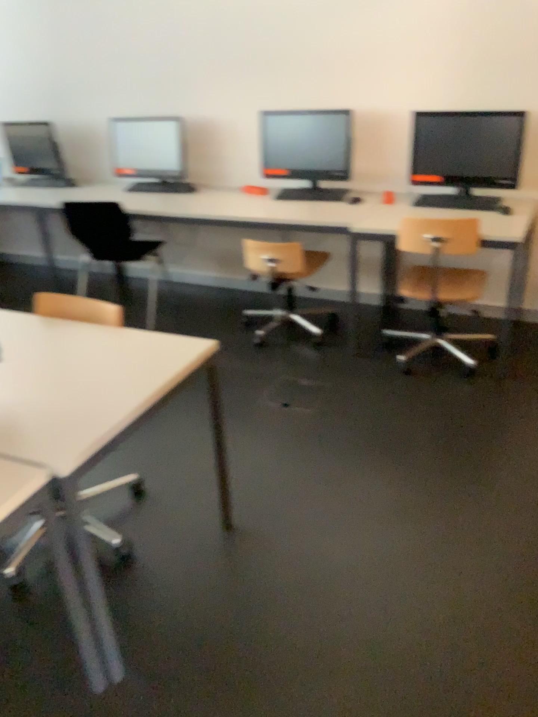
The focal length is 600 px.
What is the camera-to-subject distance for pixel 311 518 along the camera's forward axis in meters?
2.20

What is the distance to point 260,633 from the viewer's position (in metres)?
1.77

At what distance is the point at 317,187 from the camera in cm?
377

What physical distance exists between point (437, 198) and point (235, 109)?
1.50m

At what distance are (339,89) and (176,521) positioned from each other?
2.73 m

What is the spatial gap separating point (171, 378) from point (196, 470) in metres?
0.88

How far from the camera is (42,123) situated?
4477 mm

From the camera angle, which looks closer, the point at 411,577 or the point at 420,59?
the point at 411,577

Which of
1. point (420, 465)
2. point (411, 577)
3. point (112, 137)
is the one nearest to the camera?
point (411, 577)

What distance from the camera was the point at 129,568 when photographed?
202 cm

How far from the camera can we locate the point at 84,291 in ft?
15.2

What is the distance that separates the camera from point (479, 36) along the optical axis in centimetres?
318

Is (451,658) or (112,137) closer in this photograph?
(451,658)

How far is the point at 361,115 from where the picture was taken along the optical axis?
3.62m

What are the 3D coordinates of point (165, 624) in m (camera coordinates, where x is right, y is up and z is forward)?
(-0.31, -0.82, 1.81)

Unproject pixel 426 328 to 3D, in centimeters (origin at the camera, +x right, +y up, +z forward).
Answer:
(96, 14, 366)

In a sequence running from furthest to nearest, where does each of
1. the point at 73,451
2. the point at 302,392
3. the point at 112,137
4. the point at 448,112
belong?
the point at 112,137
the point at 448,112
the point at 302,392
the point at 73,451

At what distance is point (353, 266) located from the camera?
398 centimetres

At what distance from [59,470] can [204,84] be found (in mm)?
3294

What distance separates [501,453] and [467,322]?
136 centimetres

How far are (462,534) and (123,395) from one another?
1271mm

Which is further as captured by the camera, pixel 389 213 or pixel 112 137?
pixel 112 137

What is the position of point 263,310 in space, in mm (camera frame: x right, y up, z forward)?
(-29, 261, 3963)
